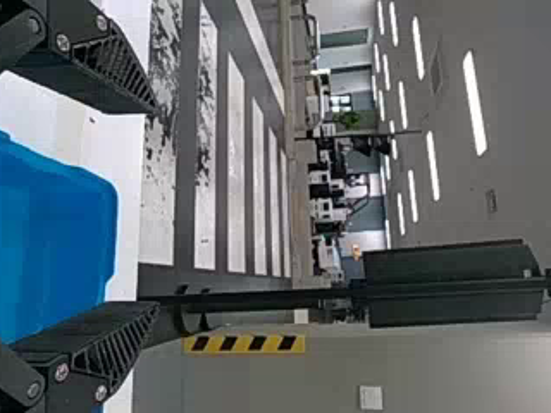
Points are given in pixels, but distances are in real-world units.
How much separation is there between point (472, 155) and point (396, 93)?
2.82 metres

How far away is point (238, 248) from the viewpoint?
366.4 cm

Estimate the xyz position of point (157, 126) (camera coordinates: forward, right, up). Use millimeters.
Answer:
(2303, -719, 490)

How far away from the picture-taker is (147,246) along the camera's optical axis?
2084 mm

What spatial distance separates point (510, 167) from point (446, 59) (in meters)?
2.27

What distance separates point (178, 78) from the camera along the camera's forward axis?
2.63 m

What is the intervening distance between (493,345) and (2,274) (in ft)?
7.47

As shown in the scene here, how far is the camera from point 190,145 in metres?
2.76

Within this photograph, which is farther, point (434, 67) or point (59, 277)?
point (434, 67)

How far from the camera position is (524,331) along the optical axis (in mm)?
2059

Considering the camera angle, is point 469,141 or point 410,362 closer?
point 410,362

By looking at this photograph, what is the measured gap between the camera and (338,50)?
301.56 inches

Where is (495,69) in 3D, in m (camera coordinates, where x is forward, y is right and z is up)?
(3.599, 2.178, 1.362)

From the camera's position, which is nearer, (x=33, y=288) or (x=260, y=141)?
(x=33, y=288)

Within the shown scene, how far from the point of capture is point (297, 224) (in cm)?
678.4

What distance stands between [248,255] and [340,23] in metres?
5.86

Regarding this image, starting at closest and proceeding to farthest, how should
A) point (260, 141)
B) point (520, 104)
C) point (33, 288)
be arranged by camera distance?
point (33, 288)
point (520, 104)
point (260, 141)

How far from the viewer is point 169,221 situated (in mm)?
2357

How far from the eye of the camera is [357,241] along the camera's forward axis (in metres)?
7.15

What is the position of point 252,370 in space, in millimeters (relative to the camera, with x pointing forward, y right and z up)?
(2267, -140, -996)

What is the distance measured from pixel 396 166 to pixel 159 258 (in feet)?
17.64

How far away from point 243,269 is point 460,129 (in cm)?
316.8

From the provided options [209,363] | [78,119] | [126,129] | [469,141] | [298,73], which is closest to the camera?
[78,119]
